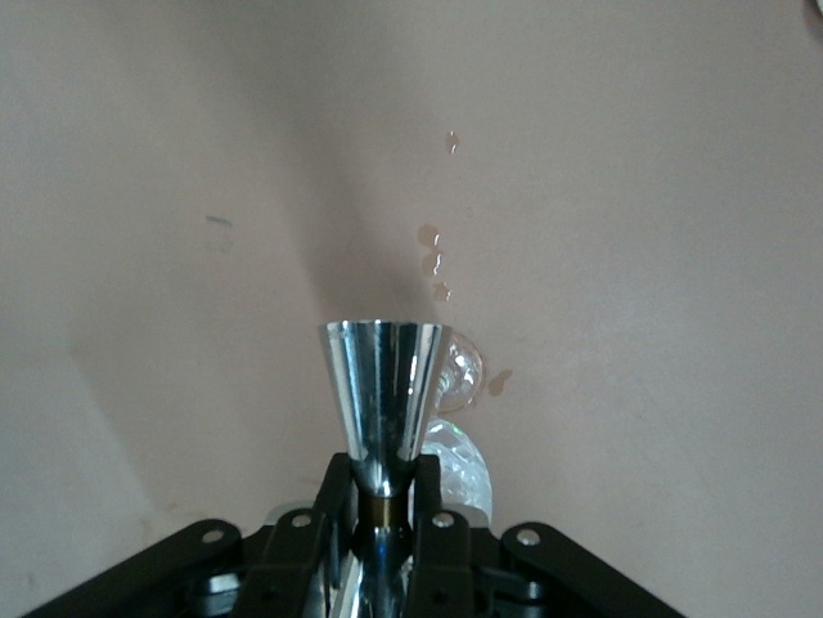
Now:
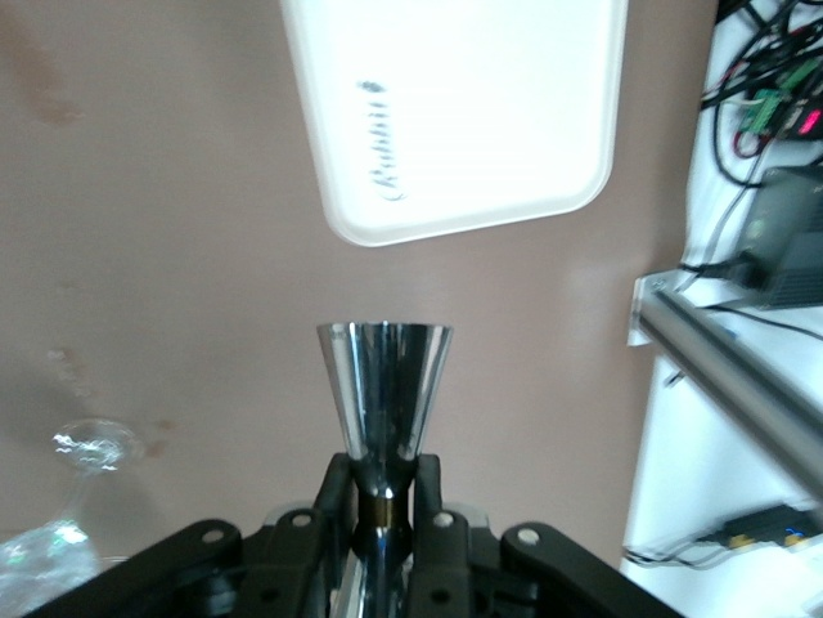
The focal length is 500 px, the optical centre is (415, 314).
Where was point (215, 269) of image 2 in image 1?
[628, 107]
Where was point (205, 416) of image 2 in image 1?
[571, 337]
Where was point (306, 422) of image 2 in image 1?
[703, 358]
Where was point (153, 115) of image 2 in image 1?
out of view
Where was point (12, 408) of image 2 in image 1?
[361, 310]
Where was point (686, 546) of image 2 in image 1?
out of view
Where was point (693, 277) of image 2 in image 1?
out of view
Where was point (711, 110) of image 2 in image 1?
out of view
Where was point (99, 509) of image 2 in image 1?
hidden
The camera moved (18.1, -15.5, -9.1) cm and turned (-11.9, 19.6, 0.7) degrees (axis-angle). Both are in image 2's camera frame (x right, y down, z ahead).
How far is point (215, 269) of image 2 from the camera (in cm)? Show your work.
In image 1: (628, 107)
Lens distortion: small
With the camera's turn undone = (628, 107) rotated by (11.9, -19.6, -0.7) degrees = (454, -6)
Disparity in y = -6 - 269 = -275 px
Pixels from centre = -6 - 314 = -320 px
Depth = (focal length · move down - pixels from centre · move ahead) / disparity = (500 · (-15.5) - (-320) · (-9.1)) / (-275) = (-7750 - 2912) / (-275) = -10662 / (-275) = 38.8 cm
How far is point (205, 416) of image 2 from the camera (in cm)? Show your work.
In image 1: (571, 337)
Lens distortion: small
With the camera's turn undone = (571, 337) rotated by (11.9, -19.6, -0.7) degrees = (395, 232)
Disparity in x = 395 - 205 = 190 px
Pixels from centre = 395 - 415 = -20 px
Depth = (focal length · move right - pixels from centre · move ahead) / disparity = (500 · 18.1 - (-20) · (-9.1)) / 190 = (9050 - 182) / 190 = 8868 / 190 = 46.7 cm
